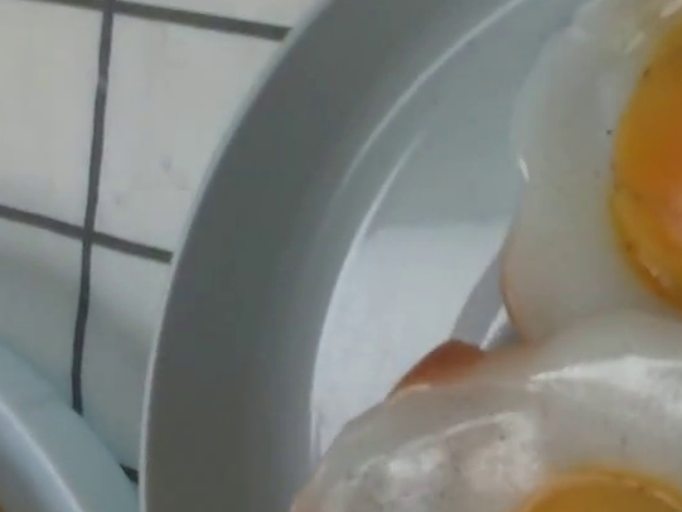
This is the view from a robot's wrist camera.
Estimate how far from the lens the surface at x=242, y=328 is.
Approx. 17.9 centimeters.
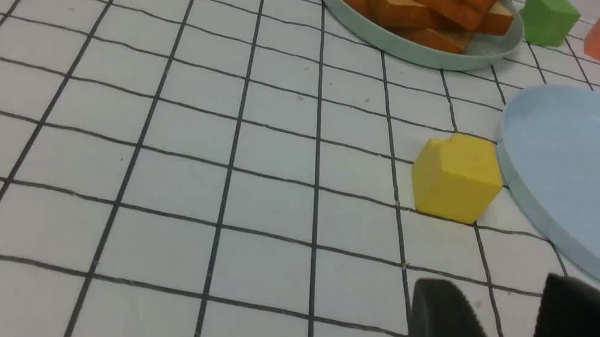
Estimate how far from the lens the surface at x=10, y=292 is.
Approx. 20.8 centimeters.
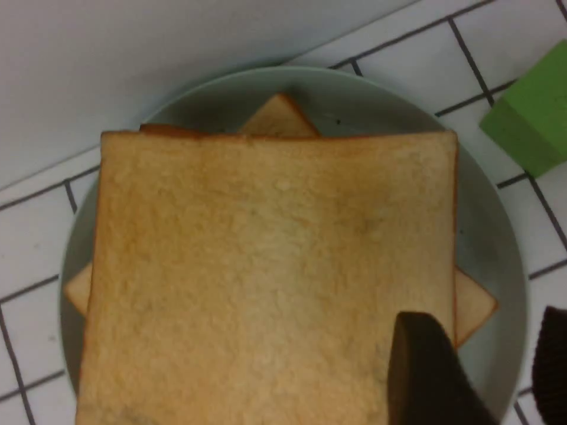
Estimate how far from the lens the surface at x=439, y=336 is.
Approx. 10.2 centimeters.
